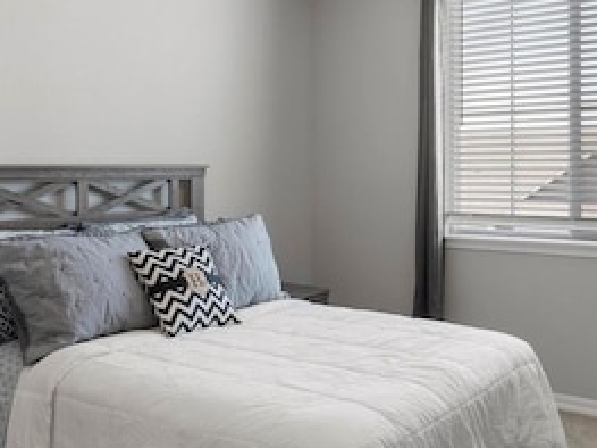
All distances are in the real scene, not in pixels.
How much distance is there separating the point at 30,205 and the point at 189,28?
1364mm

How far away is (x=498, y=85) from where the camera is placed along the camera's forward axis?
3998mm

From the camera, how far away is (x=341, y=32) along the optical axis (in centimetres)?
451

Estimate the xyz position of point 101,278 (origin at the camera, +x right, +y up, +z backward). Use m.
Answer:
(-0.70, -0.19, -2.59)

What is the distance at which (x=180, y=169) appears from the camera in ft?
12.2

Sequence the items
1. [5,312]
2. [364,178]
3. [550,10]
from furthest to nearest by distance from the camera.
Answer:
[364,178], [550,10], [5,312]

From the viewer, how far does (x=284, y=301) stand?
323 cm

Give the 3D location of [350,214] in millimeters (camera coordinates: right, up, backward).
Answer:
(328, 65, -4555)

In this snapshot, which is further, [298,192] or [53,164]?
[298,192]

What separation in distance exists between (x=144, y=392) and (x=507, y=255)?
248cm

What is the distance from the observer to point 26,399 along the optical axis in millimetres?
2314

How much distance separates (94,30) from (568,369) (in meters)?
2.91

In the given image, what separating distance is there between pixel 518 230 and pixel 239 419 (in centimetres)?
257

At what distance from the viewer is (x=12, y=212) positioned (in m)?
3.00

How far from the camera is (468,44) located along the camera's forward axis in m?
4.08

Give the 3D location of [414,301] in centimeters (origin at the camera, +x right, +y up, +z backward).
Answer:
(67, -44, -422)

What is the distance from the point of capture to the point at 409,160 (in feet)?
14.1

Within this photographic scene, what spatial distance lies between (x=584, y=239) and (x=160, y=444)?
104 inches

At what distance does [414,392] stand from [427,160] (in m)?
2.23

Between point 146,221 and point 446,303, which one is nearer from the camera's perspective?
point 146,221

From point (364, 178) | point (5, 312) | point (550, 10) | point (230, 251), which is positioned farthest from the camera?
point (364, 178)

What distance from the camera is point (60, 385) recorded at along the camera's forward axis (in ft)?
7.39
